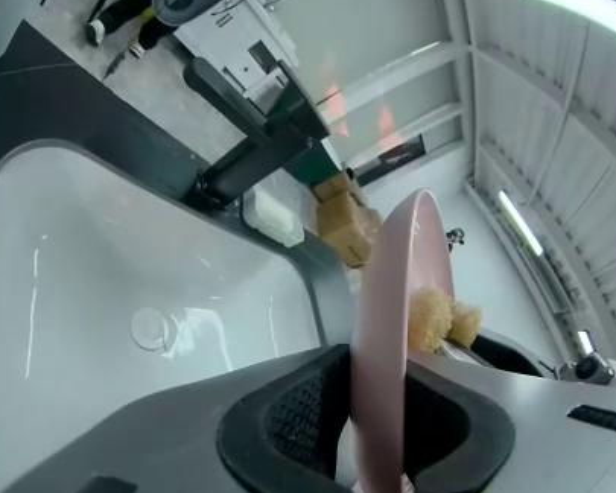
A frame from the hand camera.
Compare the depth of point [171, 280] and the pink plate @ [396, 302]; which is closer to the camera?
pink plate @ [396, 302]

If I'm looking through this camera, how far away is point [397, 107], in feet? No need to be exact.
9

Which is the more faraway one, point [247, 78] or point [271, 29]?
point [247, 78]

